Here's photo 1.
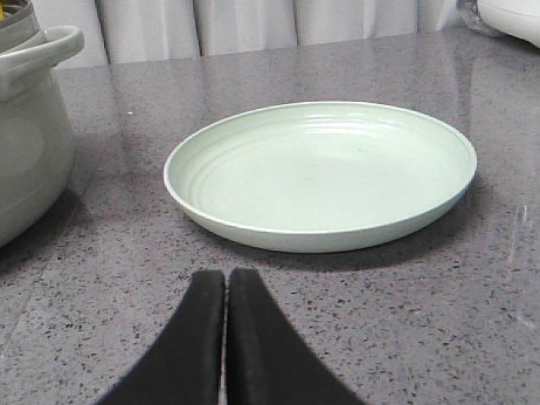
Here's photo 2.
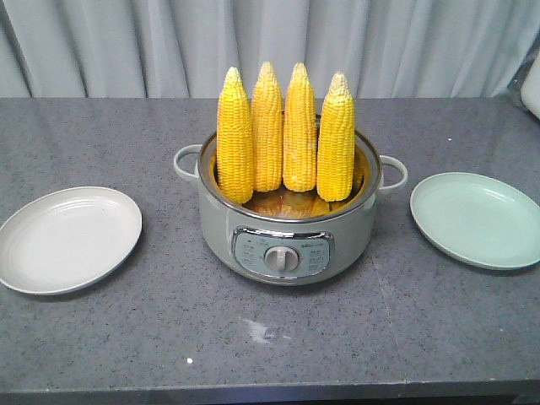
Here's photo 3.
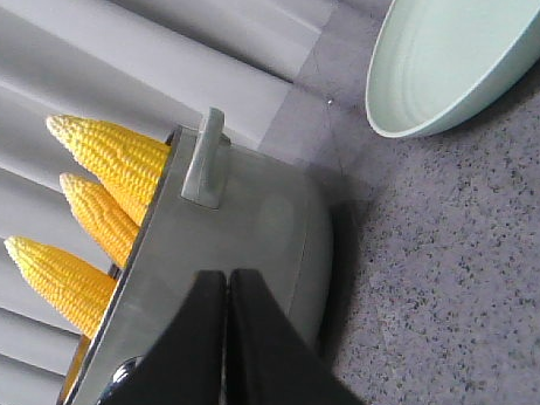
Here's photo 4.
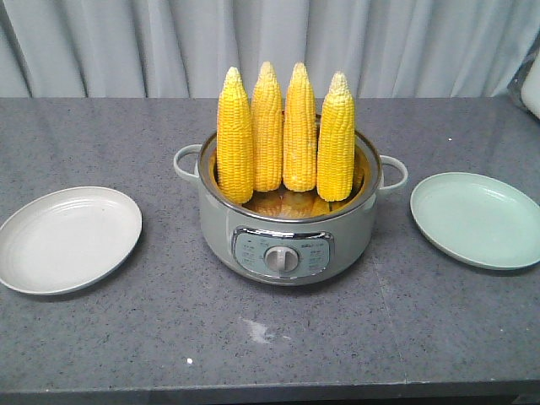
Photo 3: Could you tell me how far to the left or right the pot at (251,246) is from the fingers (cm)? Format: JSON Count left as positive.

{"left_cm": -1.7}

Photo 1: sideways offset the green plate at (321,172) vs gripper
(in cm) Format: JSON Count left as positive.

{"left_cm": -6.9}

